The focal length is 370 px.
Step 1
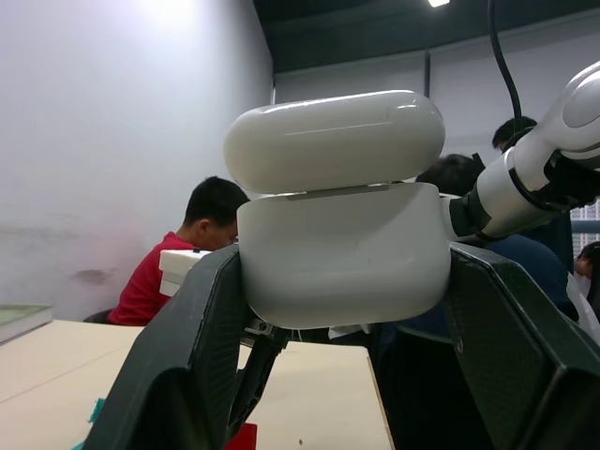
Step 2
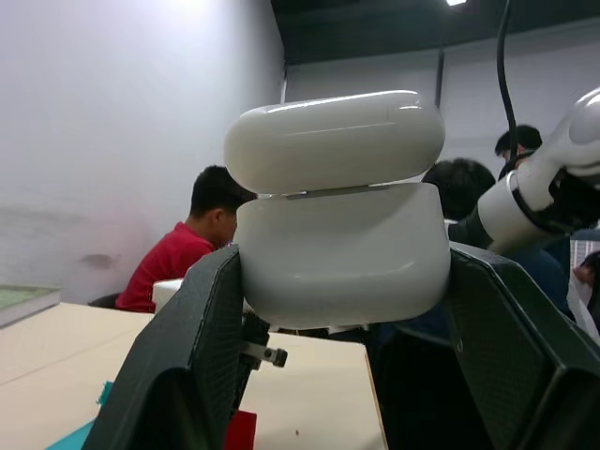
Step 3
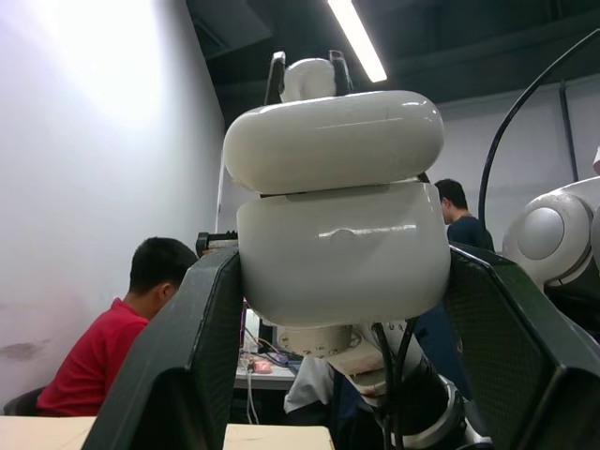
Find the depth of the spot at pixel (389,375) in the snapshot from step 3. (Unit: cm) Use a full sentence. From where the picture was taken, the spot at pixel (389,375) in the snapshot from step 3 is about 26 cm away.
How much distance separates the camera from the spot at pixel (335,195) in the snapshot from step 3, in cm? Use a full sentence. Looking through the camera, the spot at pixel (335,195) in the snapshot from step 3 is about 9 cm away.
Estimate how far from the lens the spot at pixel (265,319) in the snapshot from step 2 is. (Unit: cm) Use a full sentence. The depth at the spot at pixel (265,319) in the snapshot from step 2 is 9 cm.
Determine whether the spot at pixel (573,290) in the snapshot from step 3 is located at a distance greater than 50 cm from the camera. No
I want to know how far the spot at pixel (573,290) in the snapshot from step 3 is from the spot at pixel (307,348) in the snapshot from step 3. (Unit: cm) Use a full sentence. The spot at pixel (573,290) in the snapshot from step 3 and the spot at pixel (307,348) in the snapshot from step 3 sit about 19 cm from each other.
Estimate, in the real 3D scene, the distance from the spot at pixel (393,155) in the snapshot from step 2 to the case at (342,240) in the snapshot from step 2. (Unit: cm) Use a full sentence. Taking depth into account, the spot at pixel (393,155) in the snapshot from step 2 and the case at (342,240) in the snapshot from step 2 are 2 cm apart.
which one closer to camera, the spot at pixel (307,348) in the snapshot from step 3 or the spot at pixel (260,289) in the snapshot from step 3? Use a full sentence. Of the spot at pixel (307,348) in the snapshot from step 3 and the spot at pixel (260,289) in the snapshot from step 3, the lower depth value goes to the spot at pixel (260,289) in the snapshot from step 3.
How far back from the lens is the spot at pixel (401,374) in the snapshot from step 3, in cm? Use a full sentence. Measured from the camera, the spot at pixel (401,374) in the snapshot from step 3 is 27 cm away.
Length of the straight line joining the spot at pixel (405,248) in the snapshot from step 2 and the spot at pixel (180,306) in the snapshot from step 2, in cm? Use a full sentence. Measured point to point, the spot at pixel (405,248) in the snapshot from step 2 and the spot at pixel (180,306) in the snapshot from step 2 are 5 cm apart.
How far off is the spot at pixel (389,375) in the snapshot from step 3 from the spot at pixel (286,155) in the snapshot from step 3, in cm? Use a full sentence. Measured in 3D, the distance from the spot at pixel (286,155) in the snapshot from step 3 to the spot at pixel (389,375) in the snapshot from step 3 is 22 cm.
